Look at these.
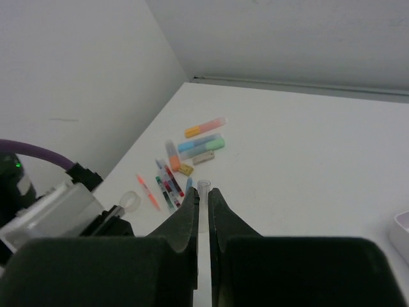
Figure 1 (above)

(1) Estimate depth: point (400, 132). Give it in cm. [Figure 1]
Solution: 45.9
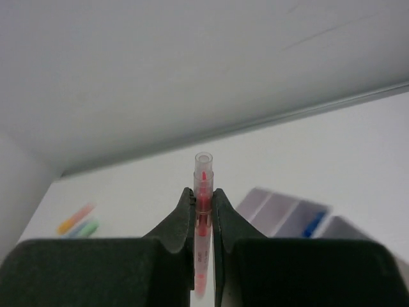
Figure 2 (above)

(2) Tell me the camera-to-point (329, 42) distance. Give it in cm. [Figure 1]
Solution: 55.7
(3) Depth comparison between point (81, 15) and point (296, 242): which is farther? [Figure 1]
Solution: point (81, 15)
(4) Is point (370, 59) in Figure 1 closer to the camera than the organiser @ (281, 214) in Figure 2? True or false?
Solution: false
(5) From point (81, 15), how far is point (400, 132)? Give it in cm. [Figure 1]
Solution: 78.9
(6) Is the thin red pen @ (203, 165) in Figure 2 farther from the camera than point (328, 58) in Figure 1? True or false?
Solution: false
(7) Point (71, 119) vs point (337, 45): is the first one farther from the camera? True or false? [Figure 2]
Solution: true
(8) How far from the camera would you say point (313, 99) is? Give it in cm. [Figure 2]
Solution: 61.6
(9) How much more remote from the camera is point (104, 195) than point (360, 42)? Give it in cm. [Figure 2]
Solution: 17.8
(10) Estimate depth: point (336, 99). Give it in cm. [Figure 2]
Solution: 59.0
